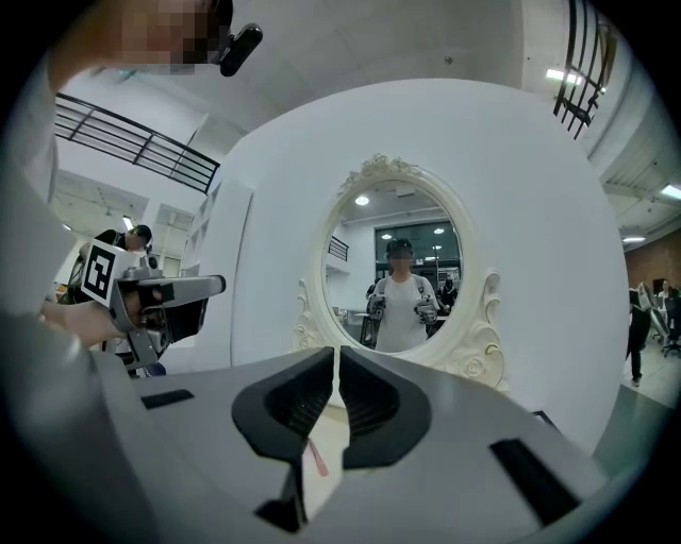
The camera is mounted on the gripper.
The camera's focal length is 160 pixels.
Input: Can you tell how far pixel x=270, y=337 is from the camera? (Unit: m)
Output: Approx. 0.695 metres
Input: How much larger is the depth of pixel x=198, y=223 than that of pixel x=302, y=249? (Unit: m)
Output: Approx. 0.483 metres
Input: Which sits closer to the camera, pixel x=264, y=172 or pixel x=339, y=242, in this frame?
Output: Pixel x=339, y=242
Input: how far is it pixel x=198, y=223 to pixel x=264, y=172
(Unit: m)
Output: Approx. 0.791 metres
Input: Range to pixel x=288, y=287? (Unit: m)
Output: Approx. 0.677 metres
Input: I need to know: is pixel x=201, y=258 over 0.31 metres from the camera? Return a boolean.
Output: True
